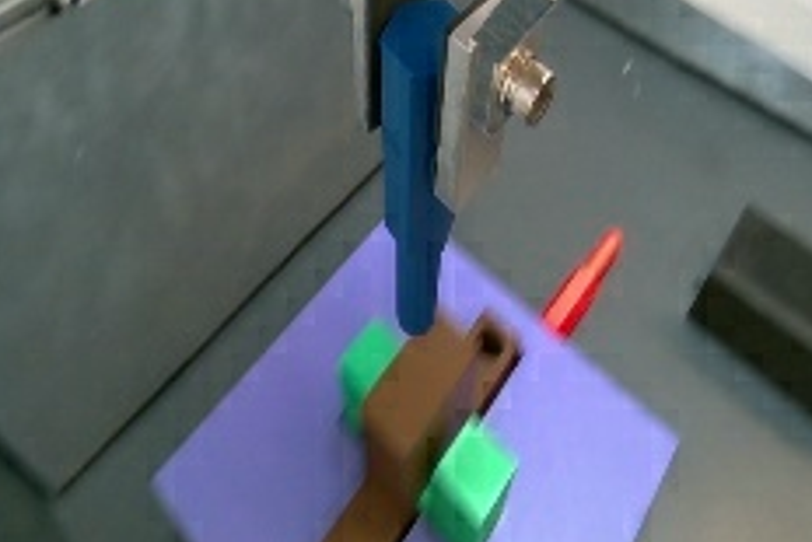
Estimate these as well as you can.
Q1. So how long's the green block located at (467,494), in mm? A rough figure will do. Just the number.
A1. 57

